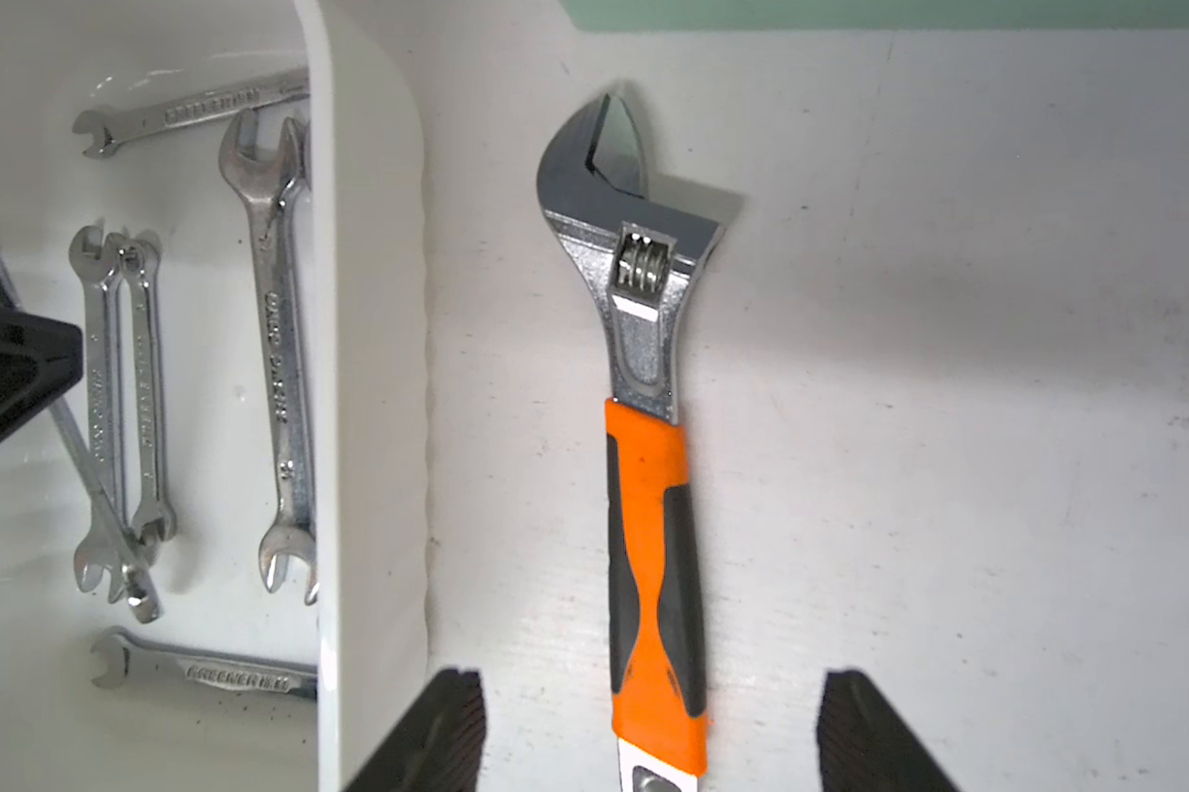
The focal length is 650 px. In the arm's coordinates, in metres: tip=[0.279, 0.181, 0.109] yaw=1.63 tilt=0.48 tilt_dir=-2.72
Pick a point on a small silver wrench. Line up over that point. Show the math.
Small silver wrench: pixel (266, 181)
Going straight down, the gripper lands at: (693, 517)
Offset right in the picture ≈ -0.141 m
Offset up in the picture ≈ 0.093 m
Picture right, in the arm's axes = (cos(yaw), sin(yaw)) = (cos(1.63), sin(1.63)) = (-0.059, 0.998)
Picture up, in the arm's axes = (-sin(yaw), cos(yaw)) = (-0.998, -0.059)
Move = offset right × picture right + offset up × picture up = -0.141 × (-0.059, 0.998) + 0.093 × (-0.998, -0.059) = (-0.084, -0.146) m
Target = tip + move = (0.279, 0.181) + (-0.084, -0.146) = (0.195, 0.035) m
Distance to move = √((-0.084)² + (-0.146)²) = 0.168 m
Lined up before moving (within 0.02 m)? 0.168 ≥ 0.02, so no
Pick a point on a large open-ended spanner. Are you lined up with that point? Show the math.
Large open-ended spanner: pixel (635, 247)
Going straight down, the gripper lands at: (693, 517)
Offset right in the picture ≈ -0.017 m
Offset up in the picture ≈ 0.072 m
Picture right, in the arm's axes = (cos(yaw), sin(yaw)) = (cos(1.63), sin(1.63)) = (-0.059, 0.998)
Picture up, in the arm's axes = (-sin(yaw), cos(yaw)) = (-0.998, -0.059)
Move = offset right × picture right + offset up × picture up = -0.017 × (-0.059, 0.998) + 0.072 × (-0.998, -0.059) = (-0.071, -0.021) m
Target = tip + move = (0.279, 0.181) + (-0.071, -0.021) = (0.208, 0.160) m
Distance to move = √((-0.071)² + (-0.021)²) = 0.074 m
Lined up (within 0.02 m)? 0.074 ≥ 0.02, so no
